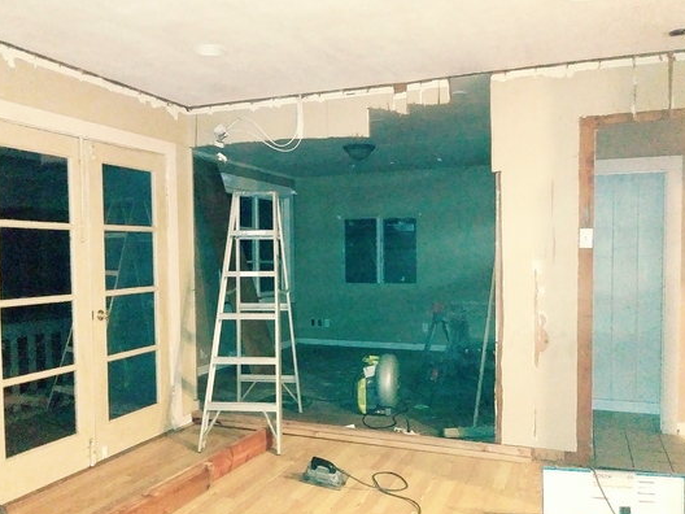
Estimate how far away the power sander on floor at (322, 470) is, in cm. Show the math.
Edge pixels: (306, 468), (346, 481)
Actual size ≈ 24.5 cm
Size in the image = sqrt((346 - 306)^2 + (481 - 468)^2) = 42 px
Focal length ≈ 560 px
Depth = focal length * actual size / size in the image = 560 * 24.5 / 42 = 326.7 cm
